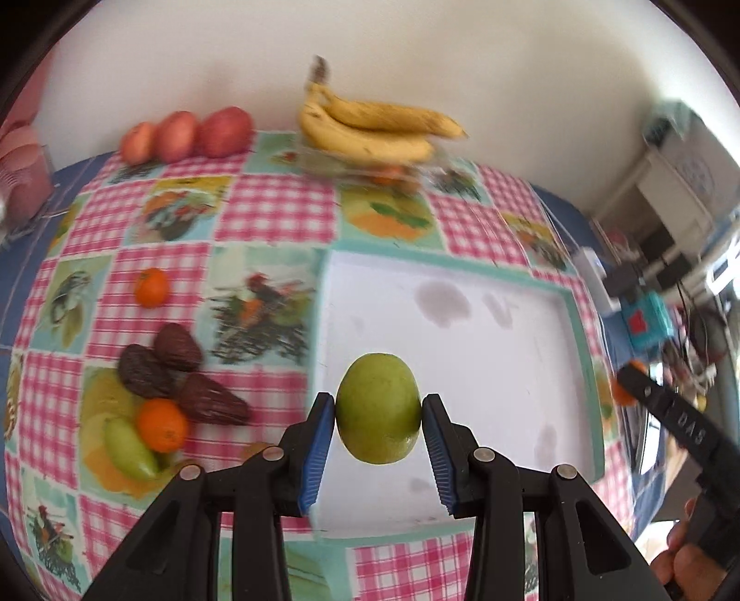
Give me the range from the camera to the spot at pixel (514, 243).
=> 0.328 meters
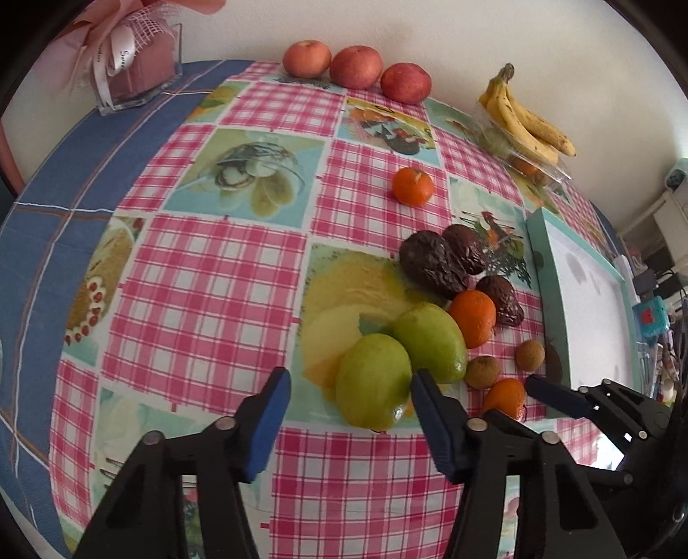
Give me the range from the camera to the spot at pixel (287, 468).
=> 0.117 meters
